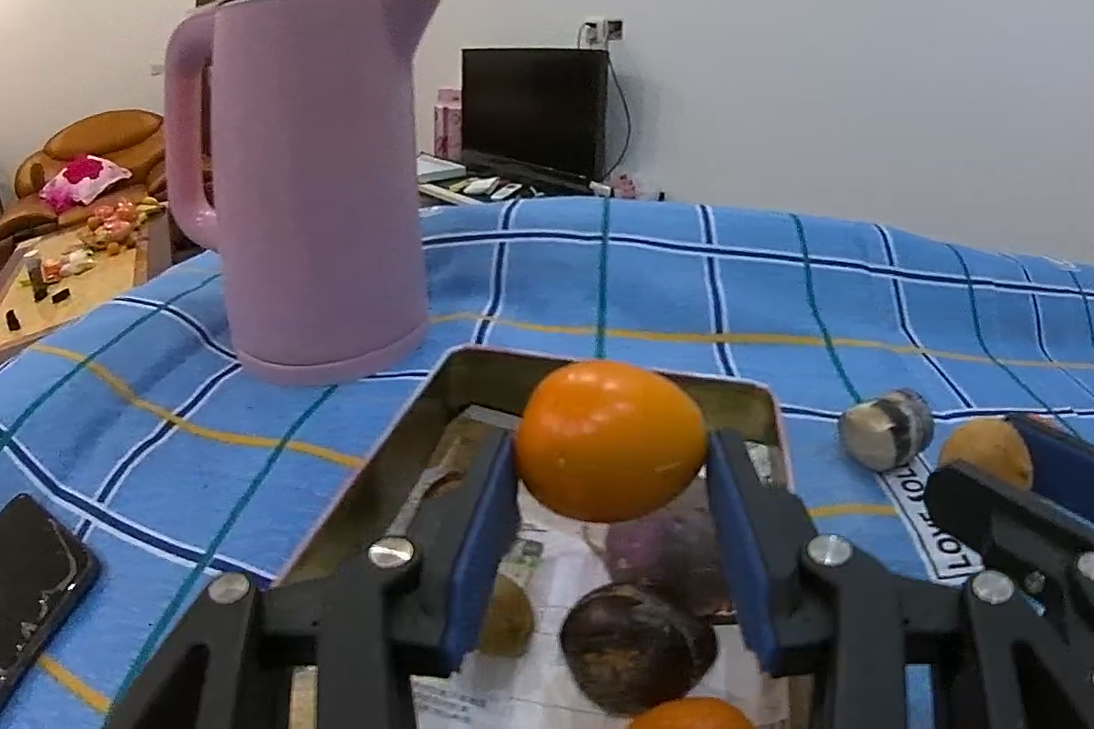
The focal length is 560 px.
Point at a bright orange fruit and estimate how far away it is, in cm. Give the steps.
Location: (609, 439)
Edges: (523, 415), (696, 473)
Size in the image = √((696 − 523)² + (473 − 415)²) = 182 px
Physical size ≈ 3.7 cm
Depth = focal length × physical size / size in the image = 560 × 3.7 / 182 = 11.4 cm
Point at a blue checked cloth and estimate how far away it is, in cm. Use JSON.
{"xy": [190, 469], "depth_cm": 20.5}
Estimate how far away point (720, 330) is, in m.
0.374
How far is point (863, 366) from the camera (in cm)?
34.9
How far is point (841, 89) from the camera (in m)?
1.347
